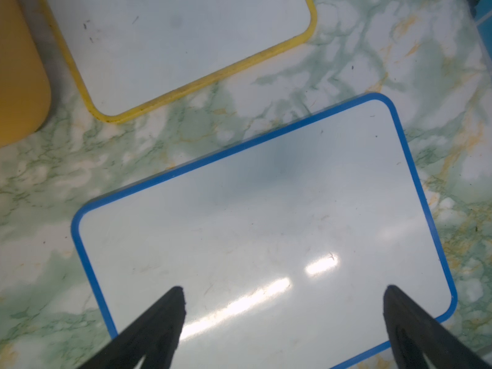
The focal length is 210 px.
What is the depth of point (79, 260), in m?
0.17
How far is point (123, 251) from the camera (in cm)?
17.8
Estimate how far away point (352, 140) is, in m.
0.20
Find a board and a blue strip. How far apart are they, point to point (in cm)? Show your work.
Board: at (284, 227), depth ≈ 19.0 cm
Blue strip: at (372, 96), depth ≈ 19.7 cm
Difference in the image plane ≈ 14.2 cm
Depth difference = 19.7 − 19.0 = 0.7 cm
Total distance = √(difference in the image plane² + depth difference²) = √(14.2² + 0.7²) = 14.2 cm
